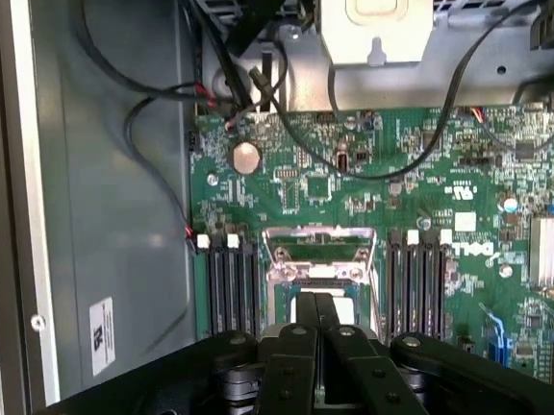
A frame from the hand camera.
Estimate the distance between the camera and the socket at column 318, row 271. Use a full sentence.

The socket at column 318, row 271 sits 25.6 centimetres from the camera.

Depth reading at the spot at pixel column 492, row 252? Use a full sentence.

The z-distance from the camera to the spot at pixel column 492, row 252 is 24.5 centimetres.

Quick sanity check: the spot at pixel column 205, row 204 more than 20 centimetres out from the camera?

Yes.

Is the separation between the spot at pixel column 143, row 126 and the camera under 30 centimetres?

Yes.

Are the camera and the spot at pixel column 444, row 305 less than 50 centimetres apart?

Yes.

Say the depth of the spot at pixel column 309, row 137. Use a full sentence.

Along the camera's viewing axis, the spot at pixel column 309, row 137 is 25.5 centimetres out.

